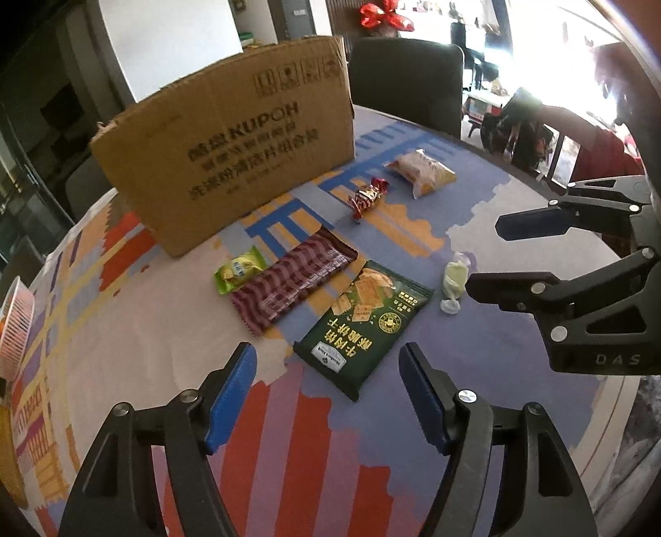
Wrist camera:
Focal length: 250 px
| camera-to-green cracker packet at (364,321) distance (mm) | 152 |
| pixel (349,272) range from camera (mm) | 186 |
| front-most of pixel (293,317), pixel (345,436) | pixel (345,436) |
